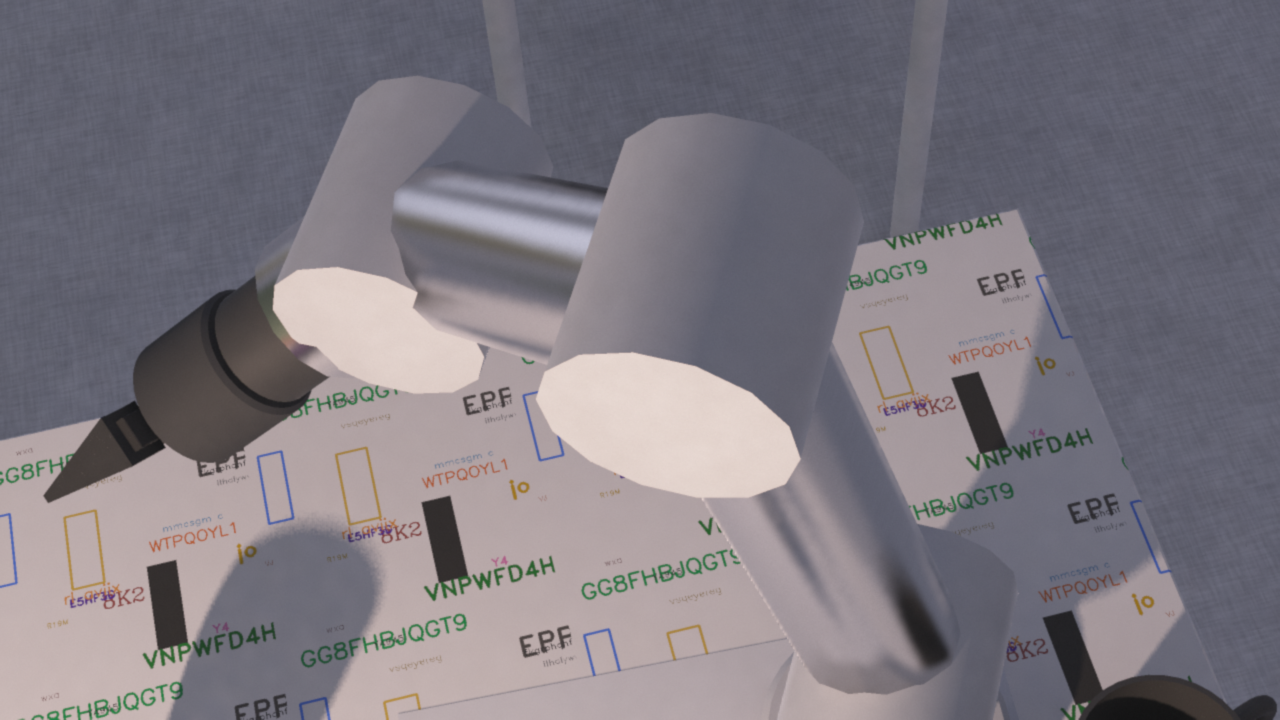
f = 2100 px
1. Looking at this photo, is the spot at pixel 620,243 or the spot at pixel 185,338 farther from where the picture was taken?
spot at pixel 185,338
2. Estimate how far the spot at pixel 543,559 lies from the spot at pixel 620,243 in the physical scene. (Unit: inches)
18.2
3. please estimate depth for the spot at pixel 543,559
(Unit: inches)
47.3
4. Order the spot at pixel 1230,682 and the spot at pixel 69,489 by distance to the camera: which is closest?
spot at pixel 69,489
